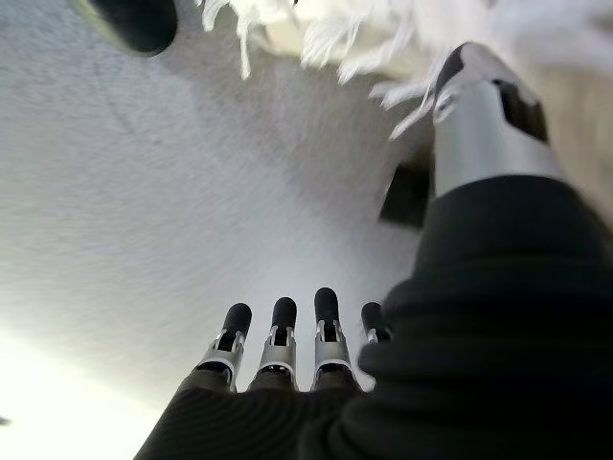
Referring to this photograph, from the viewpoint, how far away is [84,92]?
0.291m

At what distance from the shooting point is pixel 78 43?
0.272 m

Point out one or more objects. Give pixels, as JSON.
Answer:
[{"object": "fringe", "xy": [335, 34]}]

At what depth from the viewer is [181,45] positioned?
0.937 feet
